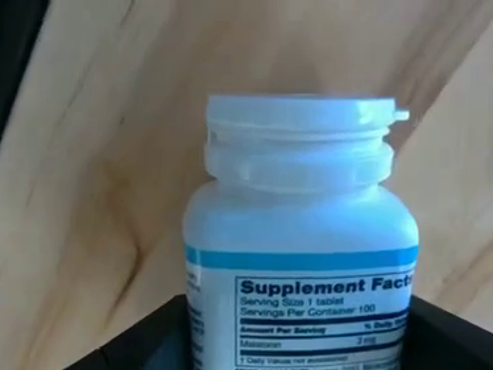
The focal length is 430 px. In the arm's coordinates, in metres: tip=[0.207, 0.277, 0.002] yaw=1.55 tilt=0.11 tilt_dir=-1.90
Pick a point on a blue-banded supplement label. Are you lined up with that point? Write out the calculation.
Blue-banded supplement label: at (298, 310)
Spot straight below the gripper: (298, 311)
Gap right in the image ≈ 0.000 m
Gap up in the image ≈ 0.014 m
Image right, in the arm's axes = (cos(yaw), sin(yaw)) = (cos(1.55), sin(1.55)) = (0.021, 1.000)
Image up, in the arm's axes = (-sin(yaw), cos(yaw)) = (-1.000, 0.021)
Move = gap right * image right + gap up * image up = 0.000 * (0.021, 1.000) + 0.014 * (-1.000, 0.021) = (-0.014, 0.000) m
New position = tip + move = (0.207, 0.277) + (-0.014, 0.000) = (0.193, 0.277) m
Length of the move = sqrt((-0.014)^2 + 0.000^2) = 0.014 m
Lined up (within 0.02 m)? 0.014 < 0.02, so yes
